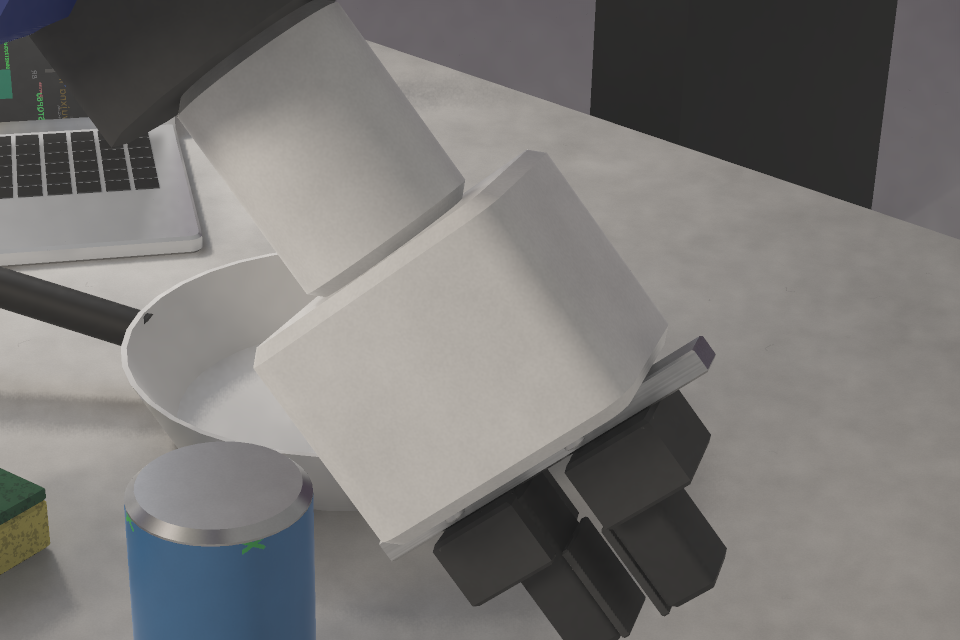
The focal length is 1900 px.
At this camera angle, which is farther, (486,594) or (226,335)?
(226,335)

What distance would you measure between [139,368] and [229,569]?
28.7 centimetres

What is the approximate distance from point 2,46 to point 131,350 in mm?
423

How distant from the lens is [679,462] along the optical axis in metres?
0.413

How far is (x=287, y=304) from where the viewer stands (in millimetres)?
1094

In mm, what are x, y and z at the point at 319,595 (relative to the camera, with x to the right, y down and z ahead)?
(-74, 126, 871)

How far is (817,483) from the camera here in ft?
3.179

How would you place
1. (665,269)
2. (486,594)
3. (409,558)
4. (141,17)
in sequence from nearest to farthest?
(141,17) < (486,594) < (409,558) < (665,269)

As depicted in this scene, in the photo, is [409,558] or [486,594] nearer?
[486,594]

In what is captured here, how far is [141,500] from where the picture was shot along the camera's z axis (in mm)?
735

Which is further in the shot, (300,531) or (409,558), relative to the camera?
(409,558)

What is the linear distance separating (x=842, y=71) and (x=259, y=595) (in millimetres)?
1956

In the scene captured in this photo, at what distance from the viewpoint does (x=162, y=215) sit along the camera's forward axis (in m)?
1.223

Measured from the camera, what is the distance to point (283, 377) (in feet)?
1.369

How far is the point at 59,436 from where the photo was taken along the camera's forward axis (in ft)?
3.259

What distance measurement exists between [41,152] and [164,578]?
2.135 ft

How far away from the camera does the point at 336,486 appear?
0.916m

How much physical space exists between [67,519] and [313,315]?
544mm

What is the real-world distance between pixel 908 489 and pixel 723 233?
321mm

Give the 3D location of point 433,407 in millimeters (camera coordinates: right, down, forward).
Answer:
(-10, 19, 409)

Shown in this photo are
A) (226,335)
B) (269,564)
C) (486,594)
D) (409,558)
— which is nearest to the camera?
(486,594)

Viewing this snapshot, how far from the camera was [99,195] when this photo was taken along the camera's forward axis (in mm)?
1249

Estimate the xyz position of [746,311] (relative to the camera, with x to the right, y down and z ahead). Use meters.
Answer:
(0.161, -0.005, 1.145)
